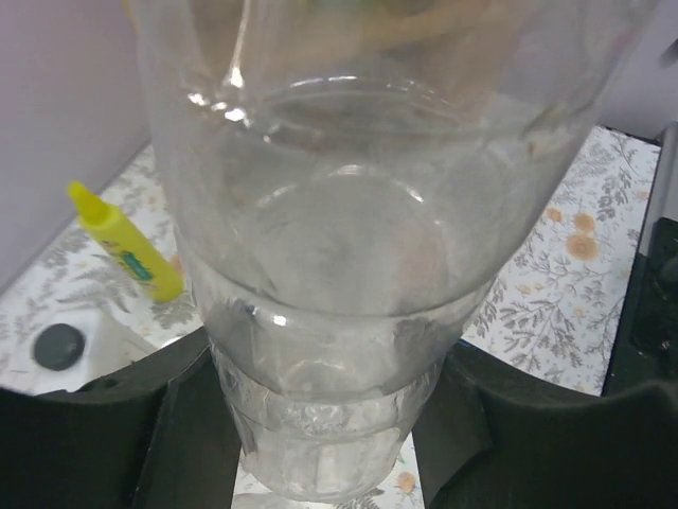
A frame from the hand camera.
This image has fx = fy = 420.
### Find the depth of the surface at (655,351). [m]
0.479 metres

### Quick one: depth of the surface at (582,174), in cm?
60.4 centimetres

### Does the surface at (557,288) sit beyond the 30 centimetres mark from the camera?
yes

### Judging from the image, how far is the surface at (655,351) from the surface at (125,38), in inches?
31.1 inches

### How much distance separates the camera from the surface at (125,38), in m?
0.574 metres

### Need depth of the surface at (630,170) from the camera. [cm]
60.5 centimetres

